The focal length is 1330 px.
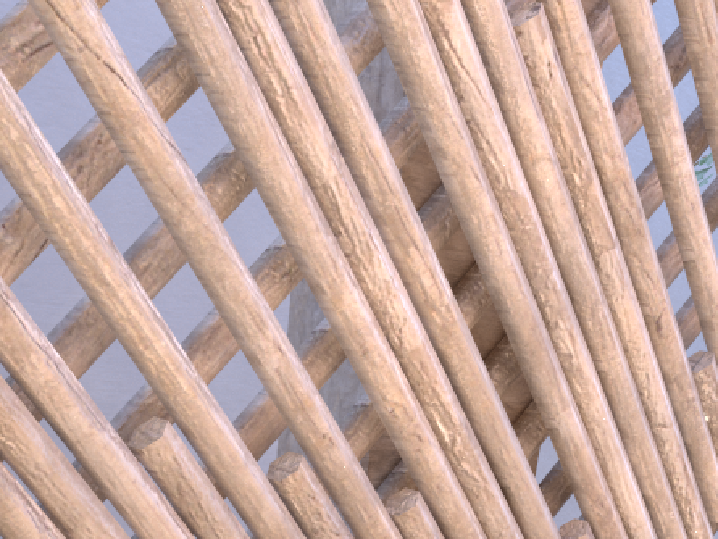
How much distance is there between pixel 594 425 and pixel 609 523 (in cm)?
11

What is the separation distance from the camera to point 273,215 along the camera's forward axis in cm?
111

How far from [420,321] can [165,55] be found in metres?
0.27

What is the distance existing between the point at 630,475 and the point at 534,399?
0.51 ft

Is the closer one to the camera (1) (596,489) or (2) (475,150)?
(2) (475,150)

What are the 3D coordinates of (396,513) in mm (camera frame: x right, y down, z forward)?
(30, 194, 1203)

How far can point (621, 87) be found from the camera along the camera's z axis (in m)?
3.45

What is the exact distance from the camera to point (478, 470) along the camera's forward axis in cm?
125

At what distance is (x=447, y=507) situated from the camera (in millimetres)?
1236

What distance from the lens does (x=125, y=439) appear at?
108 centimetres

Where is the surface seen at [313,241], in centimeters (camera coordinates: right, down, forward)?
(-3, -2, 111)

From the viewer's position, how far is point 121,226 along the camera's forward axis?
275 cm

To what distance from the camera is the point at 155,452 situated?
1026 mm

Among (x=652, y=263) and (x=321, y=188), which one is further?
(x=652, y=263)

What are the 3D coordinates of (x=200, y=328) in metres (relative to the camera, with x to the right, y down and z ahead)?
(-0.12, 0.04, 1.14)

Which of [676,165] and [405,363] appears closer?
[405,363]

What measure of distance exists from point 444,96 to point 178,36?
232mm

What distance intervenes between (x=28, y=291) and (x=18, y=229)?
1.66 meters

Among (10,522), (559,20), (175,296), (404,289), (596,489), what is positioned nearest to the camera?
(10,522)

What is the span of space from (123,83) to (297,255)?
188 mm

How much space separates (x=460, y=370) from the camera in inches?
48.6

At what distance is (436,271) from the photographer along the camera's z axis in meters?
1.20

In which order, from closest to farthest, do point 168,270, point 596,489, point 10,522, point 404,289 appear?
point 10,522, point 168,270, point 404,289, point 596,489
